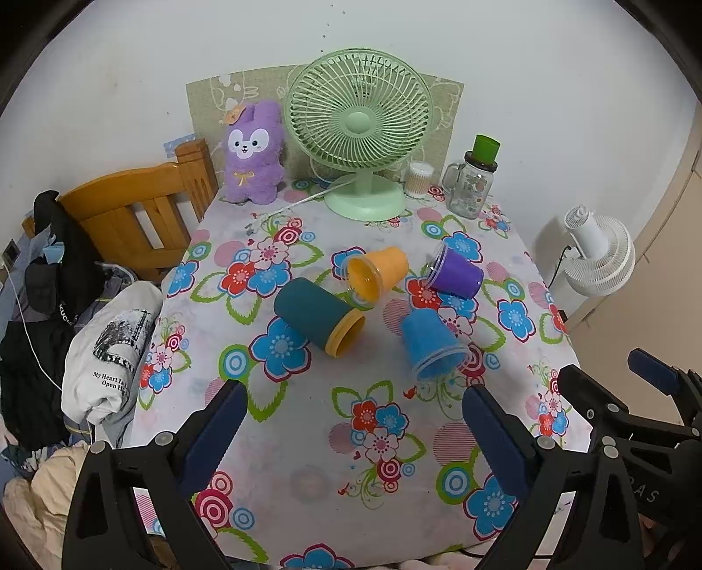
The spot at pixel x=333, y=356 is how far from the spot at pixel x=286, y=412?
a: 4.8 centimetres
b: 2.4 centimetres
c: 9.5 centimetres
c
Depth of the spot at pixel x=397, y=422 from the viewer?
a: 30.2 centimetres
b: 55.9 centimetres
a
Need to know the nearer one: the spot at pixel x=226, y=412 or the spot at pixel x=175, y=211.
a: the spot at pixel x=175, y=211
b: the spot at pixel x=226, y=412
b
Need the farther of the spot at pixel x=533, y=249 and the spot at pixel x=545, y=116 from the camera.
a: the spot at pixel x=533, y=249
b: the spot at pixel x=545, y=116
a
how far away is the spot at pixel x=226, y=412 from the spot at pixel x=545, y=116
a: 82.4 centimetres
b: 123.5 centimetres
a
Give me the depth of the spot at pixel x=333, y=356.
a: 66.1 centimetres
b: 34.8 centimetres
b
How much distance separates the camera from the spot at pixel x=286, y=412?
a: 30.1 centimetres
b: 43.0 centimetres
a
